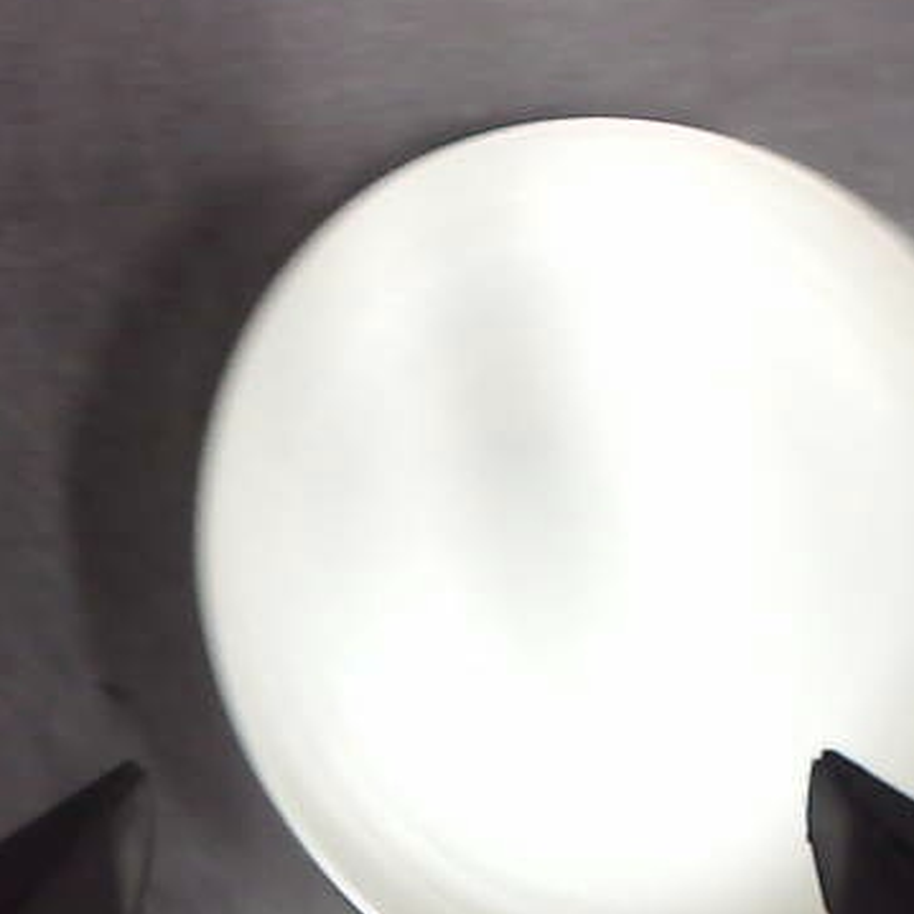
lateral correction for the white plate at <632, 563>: right
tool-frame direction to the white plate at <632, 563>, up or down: down
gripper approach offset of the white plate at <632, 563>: 158 mm
